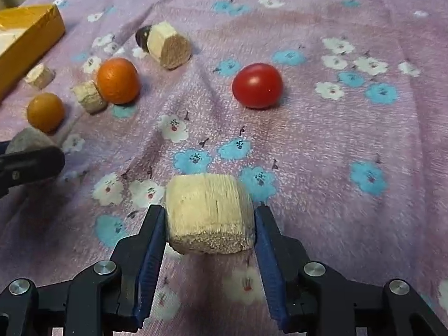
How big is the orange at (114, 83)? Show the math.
Physical size: about 3.1 cm
Endpoints: (98, 91), (137, 72)
Apparent size = sqrt((137 - 98)^2 + (91 - 72)^2) = 43 px
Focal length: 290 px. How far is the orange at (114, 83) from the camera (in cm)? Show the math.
Distance from the camera = focal length * physical size / apparent size = 290 * 3.1 / 43 = 20.9 cm
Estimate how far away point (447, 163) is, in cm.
13.4
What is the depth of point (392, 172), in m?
0.14
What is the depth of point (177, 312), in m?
0.12
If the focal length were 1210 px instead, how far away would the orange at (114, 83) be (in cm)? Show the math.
Distance from the camera = focal length * physical size / apparent size = 1210 * 3.1 / 43 = 87.2 cm
